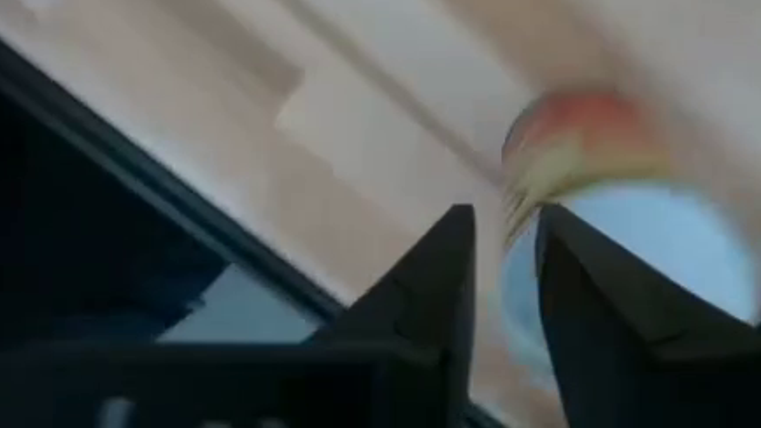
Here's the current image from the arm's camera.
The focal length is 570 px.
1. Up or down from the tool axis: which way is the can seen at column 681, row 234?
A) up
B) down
B
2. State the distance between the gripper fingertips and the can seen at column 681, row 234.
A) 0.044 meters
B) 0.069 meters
B
